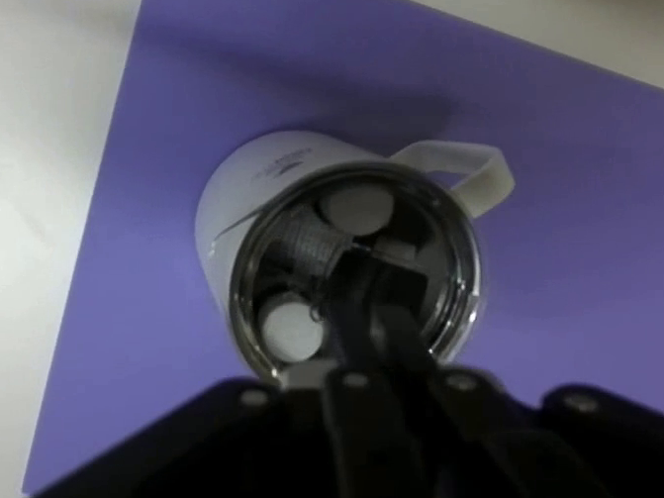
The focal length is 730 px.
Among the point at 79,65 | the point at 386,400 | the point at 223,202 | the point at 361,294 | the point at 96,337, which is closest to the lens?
the point at 386,400

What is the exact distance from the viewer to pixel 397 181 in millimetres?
228

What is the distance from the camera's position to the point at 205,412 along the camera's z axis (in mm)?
114

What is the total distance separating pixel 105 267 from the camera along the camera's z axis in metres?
0.304

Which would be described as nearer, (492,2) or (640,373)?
(492,2)

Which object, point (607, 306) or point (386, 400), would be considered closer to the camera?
point (386, 400)

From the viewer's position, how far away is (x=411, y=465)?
0.099 m

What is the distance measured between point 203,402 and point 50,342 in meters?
0.214

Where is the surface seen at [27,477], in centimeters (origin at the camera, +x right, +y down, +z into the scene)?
(-14.1, 10.6, 31.8)

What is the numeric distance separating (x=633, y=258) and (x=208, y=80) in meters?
0.227

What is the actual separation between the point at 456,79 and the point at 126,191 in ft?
0.496

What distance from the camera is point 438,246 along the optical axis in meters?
0.240

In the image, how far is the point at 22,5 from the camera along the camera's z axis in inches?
10.57

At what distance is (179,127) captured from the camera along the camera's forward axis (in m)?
0.298

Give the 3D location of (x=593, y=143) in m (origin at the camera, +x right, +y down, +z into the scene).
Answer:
(0.119, -0.049, 0.356)

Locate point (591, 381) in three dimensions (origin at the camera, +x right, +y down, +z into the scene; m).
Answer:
(0.132, 0.069, 0.392)

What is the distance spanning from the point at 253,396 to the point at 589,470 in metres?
0.051

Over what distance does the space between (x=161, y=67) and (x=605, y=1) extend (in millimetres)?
196

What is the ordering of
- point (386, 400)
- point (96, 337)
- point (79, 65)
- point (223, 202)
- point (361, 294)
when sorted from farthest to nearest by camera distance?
point (96, 337) → point (79, 65) → point (223, 202) → point (361, 294) → point (386, 400)

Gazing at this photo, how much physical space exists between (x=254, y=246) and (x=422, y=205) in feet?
0.183

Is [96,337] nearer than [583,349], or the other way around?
[96,337]

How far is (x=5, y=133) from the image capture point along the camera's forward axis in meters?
0.278

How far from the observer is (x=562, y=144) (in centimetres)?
35.1
